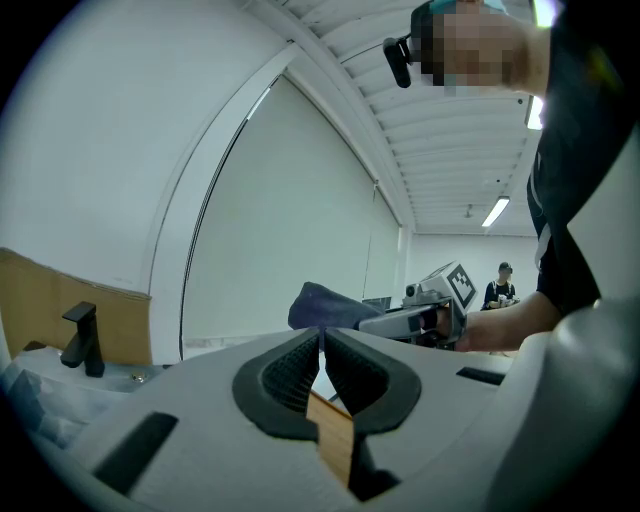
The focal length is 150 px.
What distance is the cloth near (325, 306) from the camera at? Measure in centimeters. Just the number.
20.1

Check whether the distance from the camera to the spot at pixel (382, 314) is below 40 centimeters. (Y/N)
Y

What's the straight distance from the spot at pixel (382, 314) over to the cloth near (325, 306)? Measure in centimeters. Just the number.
7.8

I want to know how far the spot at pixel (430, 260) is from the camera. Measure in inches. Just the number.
134.2

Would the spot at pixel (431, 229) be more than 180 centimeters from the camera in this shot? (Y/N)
Y

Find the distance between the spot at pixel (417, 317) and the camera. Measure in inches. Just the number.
6.2

